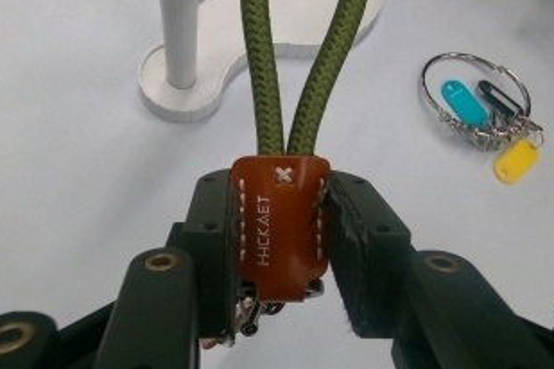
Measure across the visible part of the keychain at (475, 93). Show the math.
True span ≈ 11.5 cm
Opposite edges: (438, 55), (536, 157)
Span in pixels = √((536 − 438)² + (157 − 55)²) = 141 px
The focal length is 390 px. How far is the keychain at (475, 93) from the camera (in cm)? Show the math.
Depth = focal length × true span / span in pixels = 390 × 11.5 / 141 = 31.8 cm
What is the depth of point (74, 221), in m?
0.243
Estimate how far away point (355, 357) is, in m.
0.250
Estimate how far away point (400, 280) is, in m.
0.079
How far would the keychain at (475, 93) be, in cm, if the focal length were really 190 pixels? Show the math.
Depth = focal length × true span / span in pixels = 190 × 11.5 / 141 = 15.5 cm
